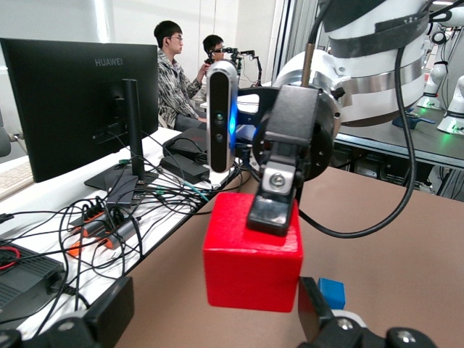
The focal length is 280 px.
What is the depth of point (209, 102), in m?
0.251
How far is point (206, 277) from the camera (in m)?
0.169
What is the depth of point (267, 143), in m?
0.194
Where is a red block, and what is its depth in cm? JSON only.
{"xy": [251, 266], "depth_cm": 15.8}
